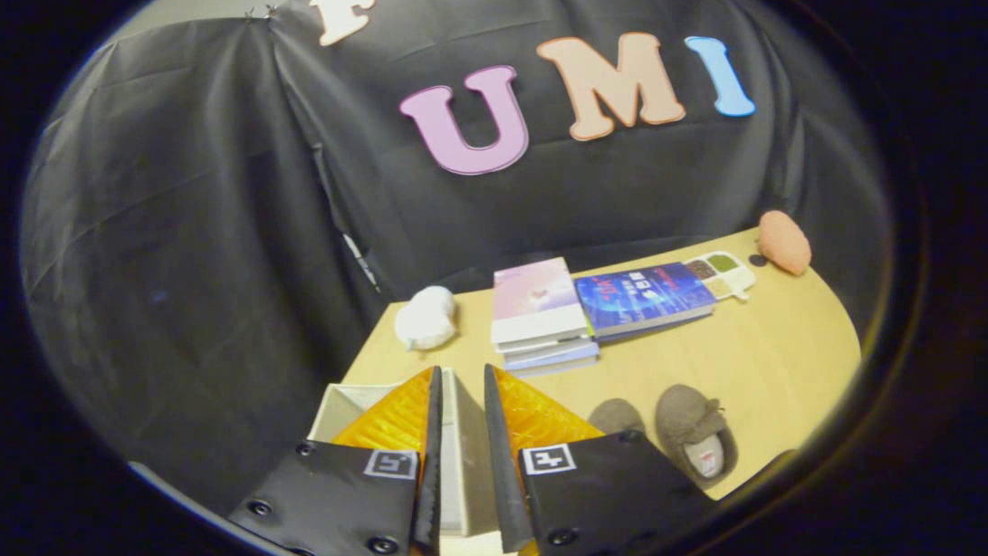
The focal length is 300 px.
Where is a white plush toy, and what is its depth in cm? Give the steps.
Location: (424, 321)
Edges: (395, 319), (452, 317)
Size in the image = sqrt((452 - 395)^2 + (319 - 317)^2) = 57 px
Real size ≈ 12.1 cm
Distance from the camera = focal length * real size / size in the image = 300 * 12.1 / 57 = 63.7 cm
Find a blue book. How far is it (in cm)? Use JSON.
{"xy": [637, 301], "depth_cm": 48.5}
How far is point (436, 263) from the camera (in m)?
0.953
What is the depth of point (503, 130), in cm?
69.4
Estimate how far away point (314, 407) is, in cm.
63.4
